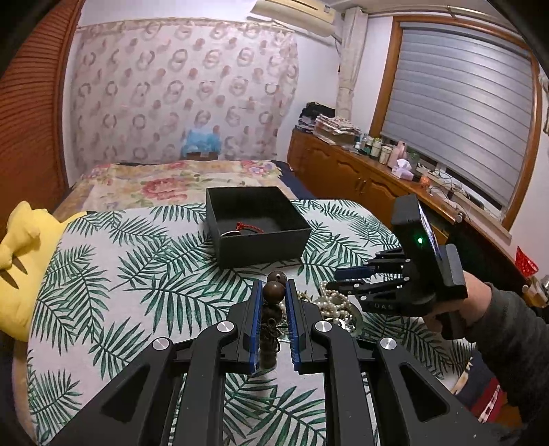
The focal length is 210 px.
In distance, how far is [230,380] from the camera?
0.162m

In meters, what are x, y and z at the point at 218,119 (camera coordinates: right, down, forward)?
(-0.551, -1.124, 1.809)

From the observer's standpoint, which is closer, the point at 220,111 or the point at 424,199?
the point at 424,199

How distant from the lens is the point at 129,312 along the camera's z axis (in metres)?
0.186

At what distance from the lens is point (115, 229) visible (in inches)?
11.06

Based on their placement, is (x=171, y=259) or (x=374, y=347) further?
(x=171, y=259)

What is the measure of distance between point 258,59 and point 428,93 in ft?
5.252

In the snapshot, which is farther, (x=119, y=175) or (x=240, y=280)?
(x=119, y=175)

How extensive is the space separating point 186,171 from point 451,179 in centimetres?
190.4

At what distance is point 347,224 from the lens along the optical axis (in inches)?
17.23

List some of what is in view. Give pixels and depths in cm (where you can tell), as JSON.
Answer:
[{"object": "brown wooden bead bracelet", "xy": [273, 292]}, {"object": "bed", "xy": [165, 185], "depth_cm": 102.6}, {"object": "wooden cabinet", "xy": [360, 175], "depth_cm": 146.7}, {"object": "open black box", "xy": [256, 225], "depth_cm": 36.8}, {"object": "yellow plush toy", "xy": [24, 261]}]

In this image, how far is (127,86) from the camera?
118.5 cm

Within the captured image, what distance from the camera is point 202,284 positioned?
0.248 meters

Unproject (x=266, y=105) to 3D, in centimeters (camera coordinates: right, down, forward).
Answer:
(-7.8, -130.7, 186.7)

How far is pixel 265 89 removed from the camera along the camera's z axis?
1.761 metres

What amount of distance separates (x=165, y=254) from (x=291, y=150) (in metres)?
2.238

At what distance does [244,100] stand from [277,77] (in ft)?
1.407

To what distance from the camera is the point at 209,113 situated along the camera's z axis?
1.738 meters
